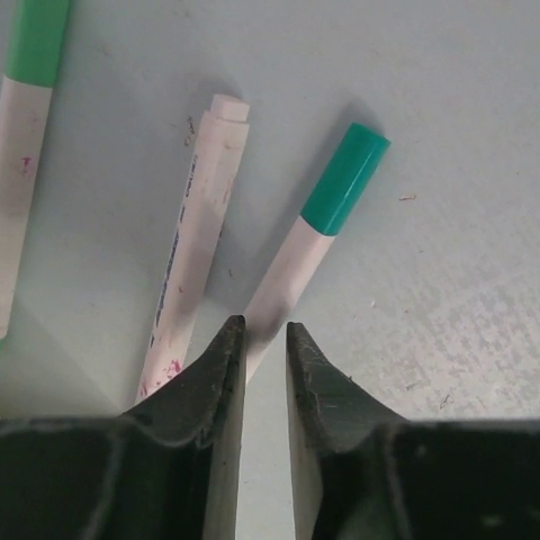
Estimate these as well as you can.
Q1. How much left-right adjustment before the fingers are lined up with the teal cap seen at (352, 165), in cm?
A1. Right 2.3 centimeters

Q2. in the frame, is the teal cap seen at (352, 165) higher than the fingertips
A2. Yes

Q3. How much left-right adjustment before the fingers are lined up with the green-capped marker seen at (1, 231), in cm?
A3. Left 8.1 centimeters

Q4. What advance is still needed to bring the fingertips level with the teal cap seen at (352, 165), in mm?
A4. 25 millimeters

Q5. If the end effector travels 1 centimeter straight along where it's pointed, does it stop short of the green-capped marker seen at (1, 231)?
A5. Yes

